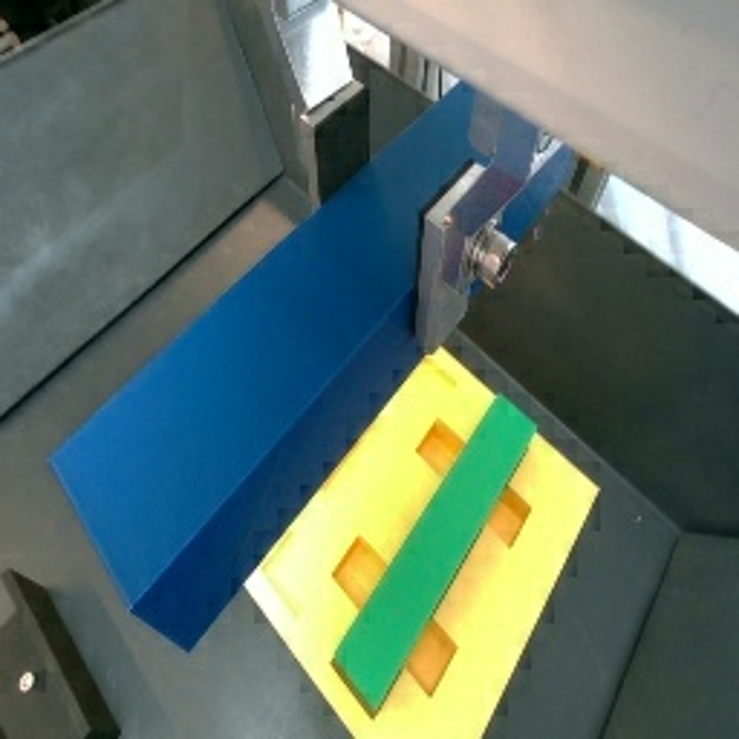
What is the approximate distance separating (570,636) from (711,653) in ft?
0.307

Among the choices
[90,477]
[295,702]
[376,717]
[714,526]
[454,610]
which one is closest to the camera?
[90,477]

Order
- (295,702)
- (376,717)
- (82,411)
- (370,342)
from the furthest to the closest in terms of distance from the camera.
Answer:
(82,411) > (295,702) > (376,717) > (370,342)

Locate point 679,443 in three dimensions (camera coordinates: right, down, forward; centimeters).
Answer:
(25.8, 4.5, 36.2)

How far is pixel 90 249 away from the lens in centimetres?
47.6

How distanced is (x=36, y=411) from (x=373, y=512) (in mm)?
353

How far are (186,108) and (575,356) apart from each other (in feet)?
1.533

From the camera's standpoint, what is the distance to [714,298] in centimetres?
29.6

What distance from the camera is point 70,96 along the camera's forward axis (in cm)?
46.3

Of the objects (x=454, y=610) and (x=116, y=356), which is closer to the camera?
(x=454, y=610)

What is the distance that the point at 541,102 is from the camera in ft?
0.221

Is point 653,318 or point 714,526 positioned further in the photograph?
point 714,526

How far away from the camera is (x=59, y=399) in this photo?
454 mm

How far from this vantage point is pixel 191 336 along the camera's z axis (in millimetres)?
125

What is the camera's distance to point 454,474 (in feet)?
1.117

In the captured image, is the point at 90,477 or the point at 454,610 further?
the point at 454,610

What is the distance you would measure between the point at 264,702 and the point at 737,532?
15.48 inches

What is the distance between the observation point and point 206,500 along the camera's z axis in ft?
0.338

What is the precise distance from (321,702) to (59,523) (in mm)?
264

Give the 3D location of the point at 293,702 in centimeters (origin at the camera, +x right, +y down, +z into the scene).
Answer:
(-5.3, 19.5, 34.8)

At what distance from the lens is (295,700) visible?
34.9 centimetres

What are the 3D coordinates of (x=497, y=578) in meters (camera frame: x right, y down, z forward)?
(0.102, 0.118, 0.335)

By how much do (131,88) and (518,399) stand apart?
19.15 inches
